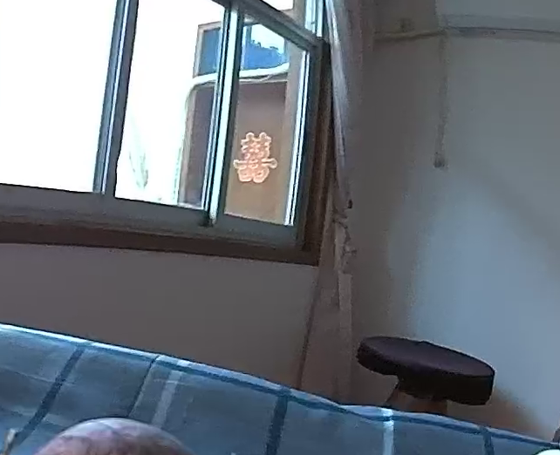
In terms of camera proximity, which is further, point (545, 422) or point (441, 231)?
point (441, 231)

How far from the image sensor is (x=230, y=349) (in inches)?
84.54

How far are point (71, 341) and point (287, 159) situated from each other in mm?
2125

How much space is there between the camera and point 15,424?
0.397 m

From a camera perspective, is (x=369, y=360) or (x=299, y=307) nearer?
(x=369, y=360)

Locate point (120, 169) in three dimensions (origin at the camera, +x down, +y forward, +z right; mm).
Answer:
(-197, 1696, -511)

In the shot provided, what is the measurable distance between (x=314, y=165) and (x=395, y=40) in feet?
2.996

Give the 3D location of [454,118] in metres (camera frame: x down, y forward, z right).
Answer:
(-0.569, 2.611, 0.913)

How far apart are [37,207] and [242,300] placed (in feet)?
3.266

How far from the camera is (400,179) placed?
9.025ft

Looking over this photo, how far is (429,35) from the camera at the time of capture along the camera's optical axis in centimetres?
269.2

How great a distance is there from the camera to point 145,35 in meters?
1.755

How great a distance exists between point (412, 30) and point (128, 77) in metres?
1.745

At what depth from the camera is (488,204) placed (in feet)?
8.167

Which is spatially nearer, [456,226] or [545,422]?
[545,422]

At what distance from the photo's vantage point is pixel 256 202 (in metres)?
2.408

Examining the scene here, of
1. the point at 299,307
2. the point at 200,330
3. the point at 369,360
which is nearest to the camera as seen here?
the point at 200,330

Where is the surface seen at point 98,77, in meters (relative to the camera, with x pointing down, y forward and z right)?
(-0.499, 1.605, -0.549)

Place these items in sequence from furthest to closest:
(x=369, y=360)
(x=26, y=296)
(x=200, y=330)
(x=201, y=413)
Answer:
(x=369, y=360) > (x=200, y=330) > (x=26, y=296) > (x=201, y=413)

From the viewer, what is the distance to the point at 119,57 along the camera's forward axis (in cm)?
162.2

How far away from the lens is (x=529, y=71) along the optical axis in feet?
7.825

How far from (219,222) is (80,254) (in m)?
0.714

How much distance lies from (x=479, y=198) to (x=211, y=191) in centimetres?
133.6
